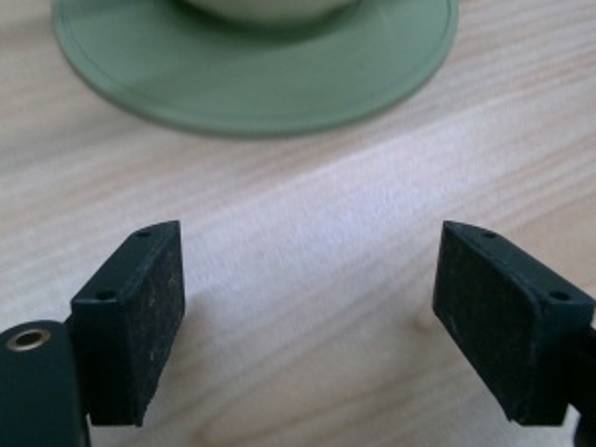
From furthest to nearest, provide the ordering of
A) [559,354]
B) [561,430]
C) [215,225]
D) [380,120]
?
[380,120] > [215,225] > [561,430] > [559,354]

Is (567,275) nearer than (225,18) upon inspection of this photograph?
Yes

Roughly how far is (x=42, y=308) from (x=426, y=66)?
14.3 cm

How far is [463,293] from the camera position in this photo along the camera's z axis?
0.282 feet

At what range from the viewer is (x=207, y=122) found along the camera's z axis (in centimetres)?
13.6

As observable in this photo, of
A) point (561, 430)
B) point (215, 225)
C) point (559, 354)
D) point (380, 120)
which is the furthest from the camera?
point (380, 120)

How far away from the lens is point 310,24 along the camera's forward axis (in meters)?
0.161

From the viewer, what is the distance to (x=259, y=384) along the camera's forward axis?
3.96 inches

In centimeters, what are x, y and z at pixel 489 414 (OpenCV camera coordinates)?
(4.4, 4.4, 10.2)

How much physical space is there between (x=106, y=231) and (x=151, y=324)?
0.181ft

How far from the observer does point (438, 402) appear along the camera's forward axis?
4.02 inches

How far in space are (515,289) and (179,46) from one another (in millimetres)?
133

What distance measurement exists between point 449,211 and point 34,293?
0.384 feet

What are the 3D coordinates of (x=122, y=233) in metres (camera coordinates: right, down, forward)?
(-0.049, 0.003, 0.117)

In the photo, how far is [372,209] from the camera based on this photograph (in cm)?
12.8

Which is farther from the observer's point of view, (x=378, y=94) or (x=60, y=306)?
(x=378, y=94)

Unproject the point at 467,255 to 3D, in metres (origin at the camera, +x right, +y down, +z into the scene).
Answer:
(0.032, 0.006, 0.084)

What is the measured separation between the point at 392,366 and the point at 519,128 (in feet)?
0.310

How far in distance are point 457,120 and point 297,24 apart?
0.066 m

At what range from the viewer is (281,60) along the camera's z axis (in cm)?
15.1

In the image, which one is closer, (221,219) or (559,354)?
(559,354)

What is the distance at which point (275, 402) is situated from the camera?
0.099 meters

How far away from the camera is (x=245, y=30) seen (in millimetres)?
157
